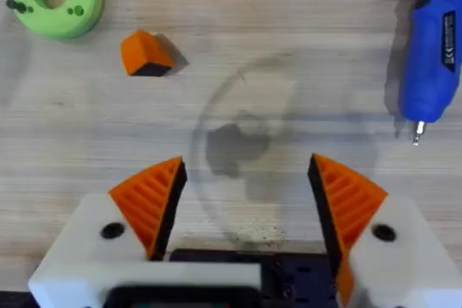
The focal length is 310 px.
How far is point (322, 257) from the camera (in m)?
0.355
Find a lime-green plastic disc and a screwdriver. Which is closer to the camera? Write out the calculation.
Lime-green plastic disc: pixel (65, 21), depth ≈ 30.5 cm
Screwdriver: pixel (445, 18), depth ≈ 26.9 cm
Comparison: 26.9 < 30.5
Closer to the camera: screwdriver
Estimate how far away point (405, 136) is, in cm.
33.3
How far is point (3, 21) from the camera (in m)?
0.327
